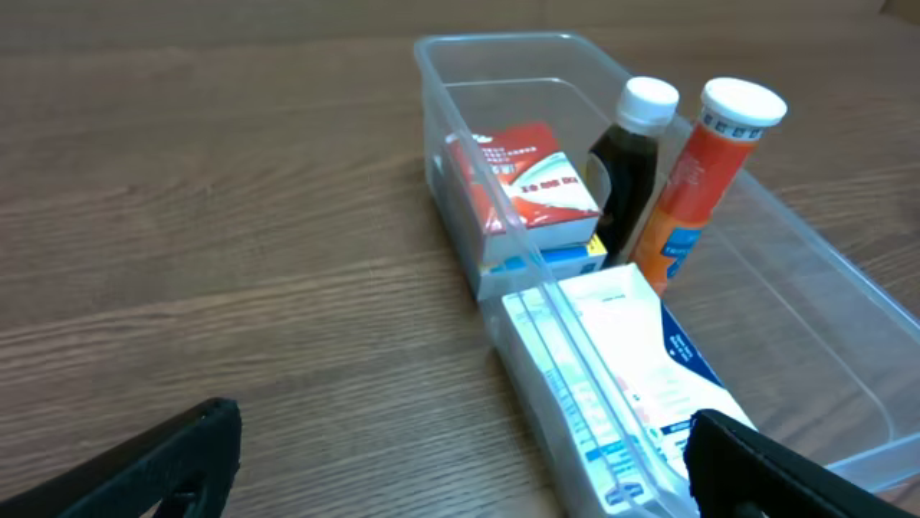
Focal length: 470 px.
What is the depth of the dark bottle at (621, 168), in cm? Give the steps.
Actual size ≈ 4.0 cm
Opposite edges: (588, 160), (655, 178)
Apparent size = √((655 − 588)² + (178 − 160)²) = 69 px
Depth = focal length × actual size ÷ apparent size = 470 × 4.0 ÷ 69 = 27.2 cm
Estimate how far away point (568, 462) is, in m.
0.197
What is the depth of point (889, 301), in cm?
18.7
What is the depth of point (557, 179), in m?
0.274
